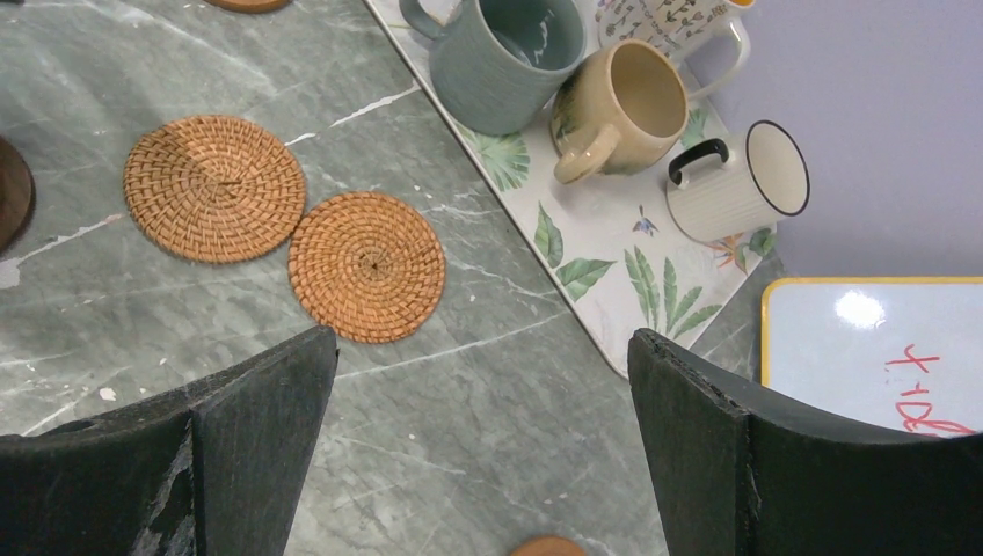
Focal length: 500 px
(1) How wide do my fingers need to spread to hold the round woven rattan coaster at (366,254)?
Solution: 105 millimetres.
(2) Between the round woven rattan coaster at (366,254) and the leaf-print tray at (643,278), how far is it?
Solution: 253 millimetres.
